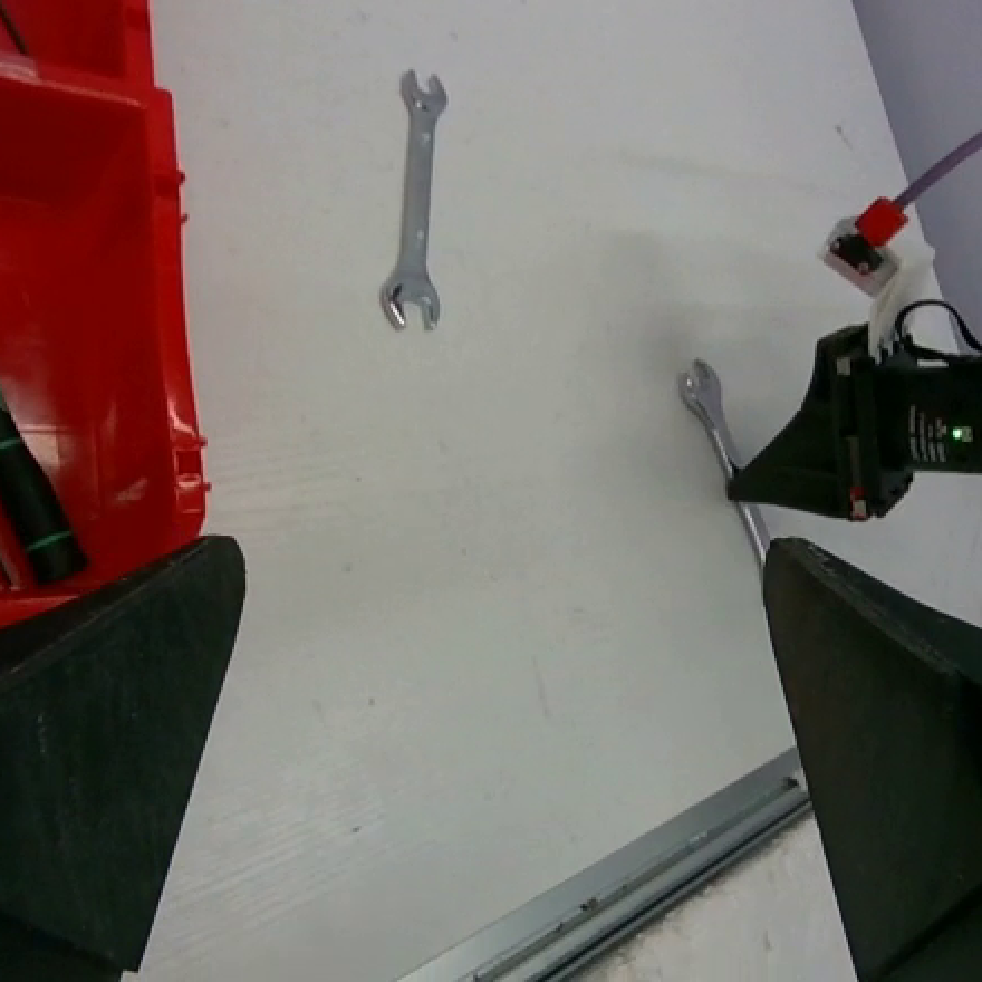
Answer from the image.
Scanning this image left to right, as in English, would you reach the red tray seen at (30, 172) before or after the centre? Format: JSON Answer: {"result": "before"}
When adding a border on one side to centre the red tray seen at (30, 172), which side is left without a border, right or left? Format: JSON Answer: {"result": "right"}
